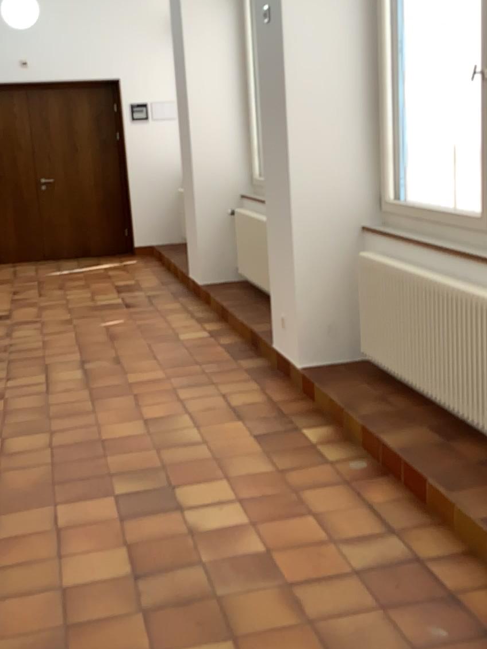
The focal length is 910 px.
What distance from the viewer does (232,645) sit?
2.77 m

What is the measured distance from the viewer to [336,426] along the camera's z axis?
182 inches

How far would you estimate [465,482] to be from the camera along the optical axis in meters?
3.64

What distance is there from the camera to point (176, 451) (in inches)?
173

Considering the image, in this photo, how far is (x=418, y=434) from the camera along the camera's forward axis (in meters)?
4.25

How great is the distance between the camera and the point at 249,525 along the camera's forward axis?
3.57 m

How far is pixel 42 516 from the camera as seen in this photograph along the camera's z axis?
376 centimetres

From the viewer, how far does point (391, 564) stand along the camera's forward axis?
10.5ft

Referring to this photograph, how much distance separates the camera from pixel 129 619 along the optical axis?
2938 mm
